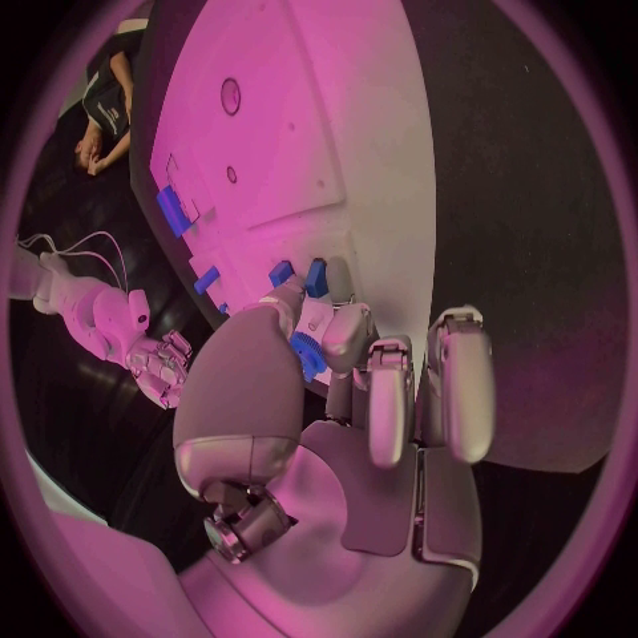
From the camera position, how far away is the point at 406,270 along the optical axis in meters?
0.105

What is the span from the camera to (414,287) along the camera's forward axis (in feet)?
0.356

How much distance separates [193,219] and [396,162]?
20.9 centimetres

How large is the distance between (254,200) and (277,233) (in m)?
0.029

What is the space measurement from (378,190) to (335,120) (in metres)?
0.038

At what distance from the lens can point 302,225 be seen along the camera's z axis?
0.407 feet

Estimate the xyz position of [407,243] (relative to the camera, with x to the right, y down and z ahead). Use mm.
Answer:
(50, -36, 94)

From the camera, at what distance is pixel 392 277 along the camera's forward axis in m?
0.113

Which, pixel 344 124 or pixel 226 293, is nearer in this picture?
pixel 344 124

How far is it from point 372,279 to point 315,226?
0.163 ft

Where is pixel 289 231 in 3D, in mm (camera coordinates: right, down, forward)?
(-26, -56, 134)

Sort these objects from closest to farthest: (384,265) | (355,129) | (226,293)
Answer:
(355,129) < (384,265) < (226,293)

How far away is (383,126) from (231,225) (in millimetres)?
163

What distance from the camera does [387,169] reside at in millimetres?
76

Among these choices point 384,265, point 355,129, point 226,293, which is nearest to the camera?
point 355,129

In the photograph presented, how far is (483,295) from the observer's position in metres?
0.085

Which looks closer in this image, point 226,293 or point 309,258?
point 309,258

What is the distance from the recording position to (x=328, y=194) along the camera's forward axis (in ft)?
0.312

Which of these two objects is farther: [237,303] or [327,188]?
[237,303]

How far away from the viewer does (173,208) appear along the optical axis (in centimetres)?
17.6

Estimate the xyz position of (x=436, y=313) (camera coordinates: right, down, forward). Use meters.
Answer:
(0.080, -0.005, 0.110)

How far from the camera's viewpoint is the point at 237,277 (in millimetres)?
227
